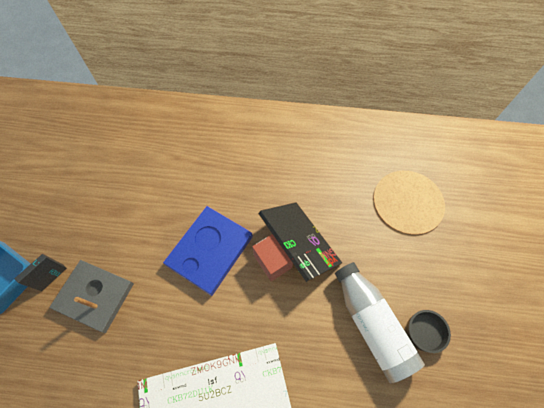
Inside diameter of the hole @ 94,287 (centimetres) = 2
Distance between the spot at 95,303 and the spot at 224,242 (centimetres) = 18
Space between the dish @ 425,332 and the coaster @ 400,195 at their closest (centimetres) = 11
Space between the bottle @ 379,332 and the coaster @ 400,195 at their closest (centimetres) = 9
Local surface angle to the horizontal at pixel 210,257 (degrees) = 0
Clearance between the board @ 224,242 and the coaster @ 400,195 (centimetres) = 19
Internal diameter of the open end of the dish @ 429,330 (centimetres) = 5
